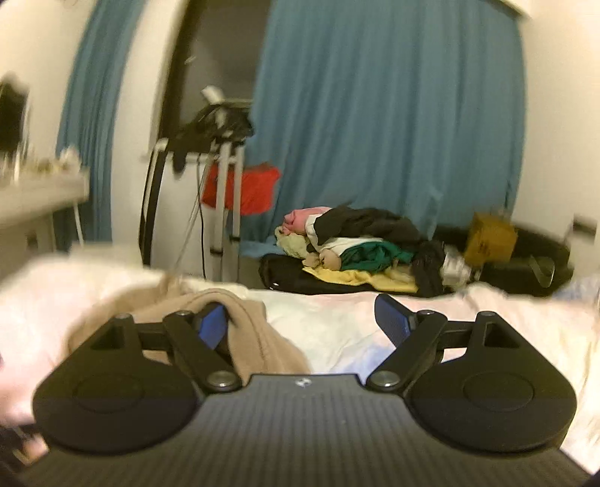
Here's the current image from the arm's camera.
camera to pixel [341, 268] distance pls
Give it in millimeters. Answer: 1044 mm
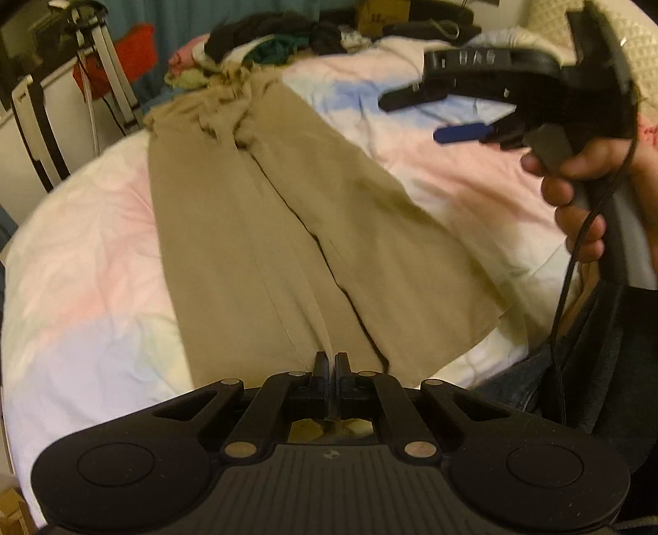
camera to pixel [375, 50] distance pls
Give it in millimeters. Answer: 595 mm
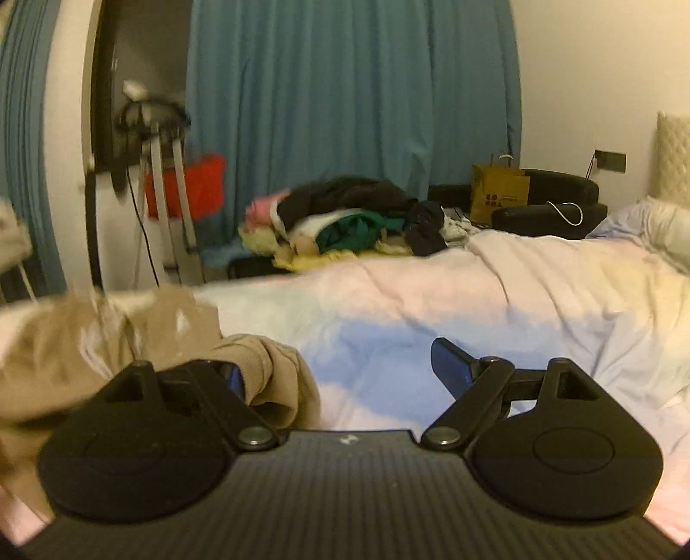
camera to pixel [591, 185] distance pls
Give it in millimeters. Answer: 1074 mm
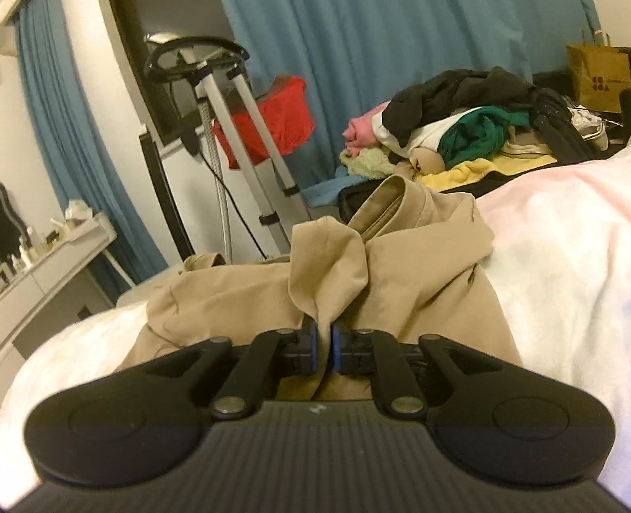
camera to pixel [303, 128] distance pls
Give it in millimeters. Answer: 745 mm
